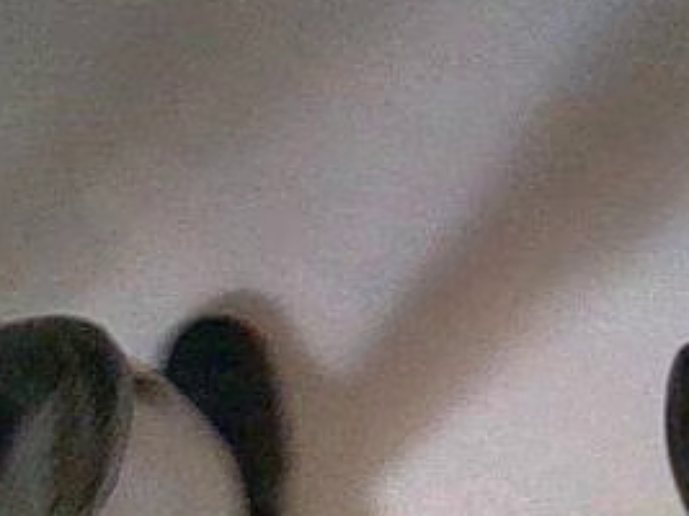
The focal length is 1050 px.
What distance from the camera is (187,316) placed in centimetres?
57.6

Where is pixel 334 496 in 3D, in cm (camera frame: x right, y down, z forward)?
(-0.6, 13.5, 58.4)

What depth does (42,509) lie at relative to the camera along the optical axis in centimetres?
8.0

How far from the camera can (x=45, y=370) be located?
8.3 cm

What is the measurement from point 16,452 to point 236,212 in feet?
1.65

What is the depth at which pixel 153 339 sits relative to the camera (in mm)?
577

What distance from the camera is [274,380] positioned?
22.79 inches

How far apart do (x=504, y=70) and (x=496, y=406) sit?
0.609 feet

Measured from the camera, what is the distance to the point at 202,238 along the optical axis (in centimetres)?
57.3

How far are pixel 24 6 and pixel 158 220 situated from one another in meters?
0.14

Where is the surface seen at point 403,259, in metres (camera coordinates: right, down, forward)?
(0.032, 0.002, 0.576)

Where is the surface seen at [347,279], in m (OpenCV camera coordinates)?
(0.001, 0.013, 0.576)

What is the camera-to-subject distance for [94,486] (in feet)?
0.32

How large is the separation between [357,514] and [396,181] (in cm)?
18.8

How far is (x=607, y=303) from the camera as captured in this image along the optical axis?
1.898 ft

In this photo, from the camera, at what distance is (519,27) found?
578 millimetres
